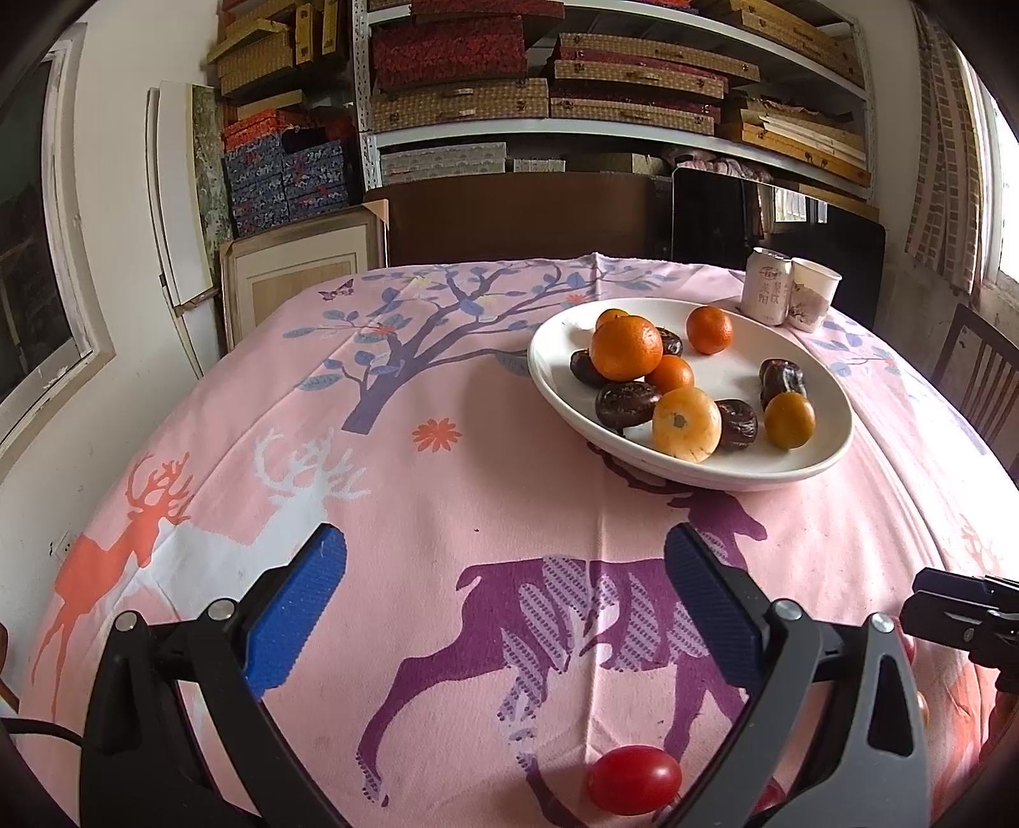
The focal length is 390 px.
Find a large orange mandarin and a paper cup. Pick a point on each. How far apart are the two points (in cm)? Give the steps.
Large orange mandarin: at (624, 349), depth ≈ 22.4 cm
Paper cup: at (815, 283), depth ≈ 34.1 cm
Offset in the image plane ≈ 32.9 cm
Depth offset = 34.1 − 22.4 = 11.7 cm
Straight-line distance = √(offset in the image plane² + depth offset²) = √(32.9² + 11.7²) = 34.9 cm
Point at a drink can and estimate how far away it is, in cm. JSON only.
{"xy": [769, 271], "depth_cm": 36.5}
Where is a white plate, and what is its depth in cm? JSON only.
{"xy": [726, 375], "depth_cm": 29.3}
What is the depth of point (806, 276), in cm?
34.8
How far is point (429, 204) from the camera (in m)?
1.04
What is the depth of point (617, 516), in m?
0.20
